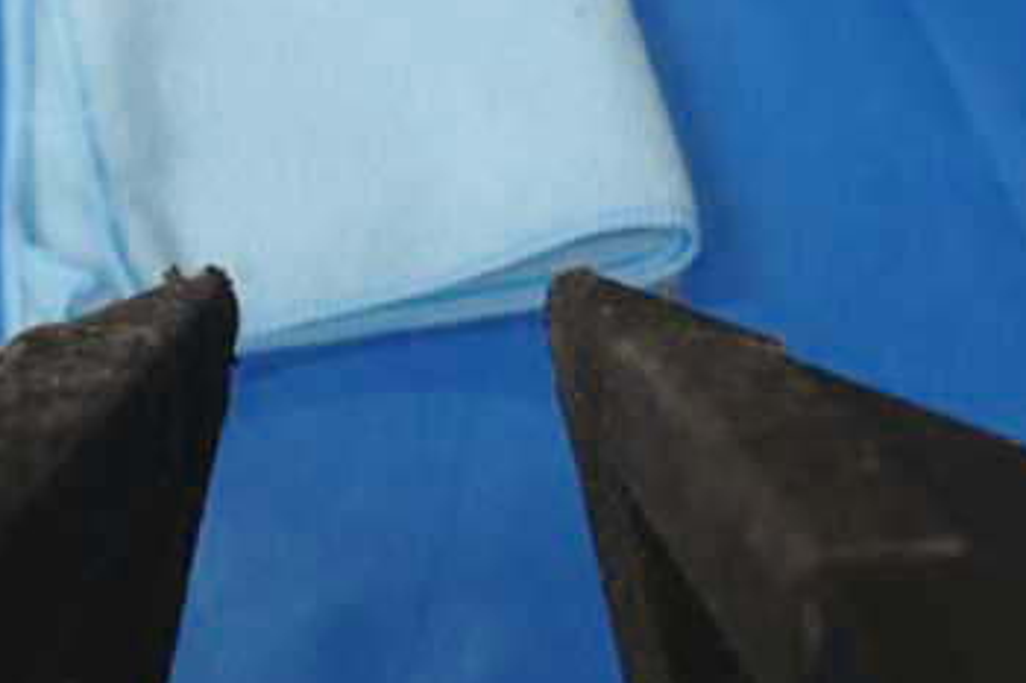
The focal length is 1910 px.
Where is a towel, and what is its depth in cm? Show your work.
Position in the image: (329, 60)
Edge pixels: (8, 119), (639, 33)
Size in pixels = √((639 − 8)² + (119 − 33)²) = 637 px
Real size ≈ 14.7 cm
Distance = focal length × real size ÷ size in pixels = 1910 × 14.7 ÷ 637 = 44.1 cm
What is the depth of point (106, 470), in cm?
12.0
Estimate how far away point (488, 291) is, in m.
0.41
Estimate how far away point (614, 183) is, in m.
0.41
